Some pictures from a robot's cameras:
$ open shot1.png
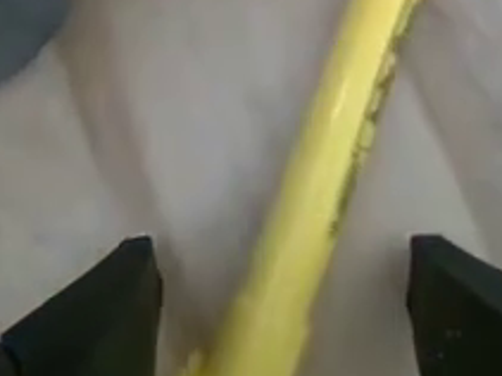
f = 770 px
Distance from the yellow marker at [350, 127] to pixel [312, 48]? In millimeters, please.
14mm
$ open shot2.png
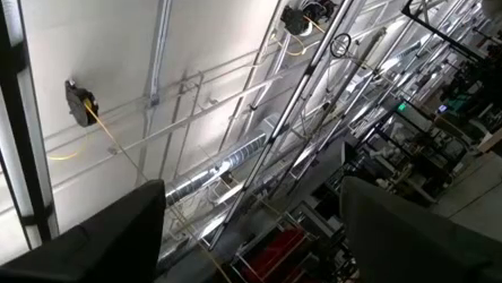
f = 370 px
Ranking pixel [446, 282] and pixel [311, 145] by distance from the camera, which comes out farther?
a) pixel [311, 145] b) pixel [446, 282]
a
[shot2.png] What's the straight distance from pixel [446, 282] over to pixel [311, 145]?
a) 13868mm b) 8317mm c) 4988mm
c
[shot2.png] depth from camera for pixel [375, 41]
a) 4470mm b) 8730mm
a
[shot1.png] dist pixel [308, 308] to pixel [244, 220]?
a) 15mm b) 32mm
a
